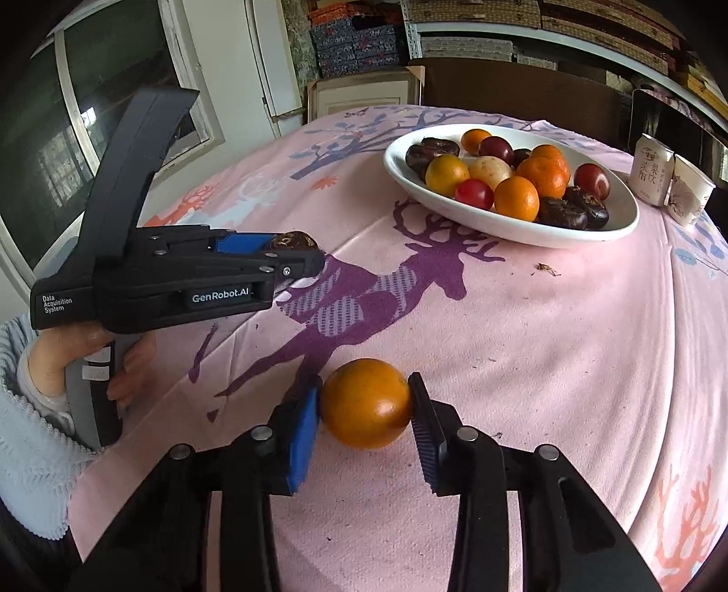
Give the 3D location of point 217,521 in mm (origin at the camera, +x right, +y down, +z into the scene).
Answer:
(-71, 100, 90)

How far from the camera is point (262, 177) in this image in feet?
1.11

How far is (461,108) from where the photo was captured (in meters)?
0.89

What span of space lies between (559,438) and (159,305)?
0.590 ft

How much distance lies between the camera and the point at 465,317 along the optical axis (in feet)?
0.49

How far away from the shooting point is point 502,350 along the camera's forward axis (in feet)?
0.44

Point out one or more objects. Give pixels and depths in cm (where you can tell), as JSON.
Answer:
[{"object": "paper cup", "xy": [690, 196]}, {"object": "orange fruit", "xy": [366, 403], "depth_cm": 9.8}, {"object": "drink can", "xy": [651, 171]}]

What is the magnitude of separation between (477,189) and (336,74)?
5.042 ft

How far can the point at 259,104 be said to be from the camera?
3.440ft

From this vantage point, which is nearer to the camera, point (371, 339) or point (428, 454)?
point (428, 454)

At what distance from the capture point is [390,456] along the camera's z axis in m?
0.11

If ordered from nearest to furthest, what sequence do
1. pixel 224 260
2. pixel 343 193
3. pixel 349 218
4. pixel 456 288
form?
pixel 224 260, pixel 456 288, pixel 349 218, pixel 343 193

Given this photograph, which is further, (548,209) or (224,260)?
(548,209)

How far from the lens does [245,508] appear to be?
4.8 cm

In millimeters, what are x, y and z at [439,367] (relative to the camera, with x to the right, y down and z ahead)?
(36, 28, 134)

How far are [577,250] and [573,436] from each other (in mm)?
147

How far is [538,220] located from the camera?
168 millimetres

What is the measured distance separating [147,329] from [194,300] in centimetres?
2.4
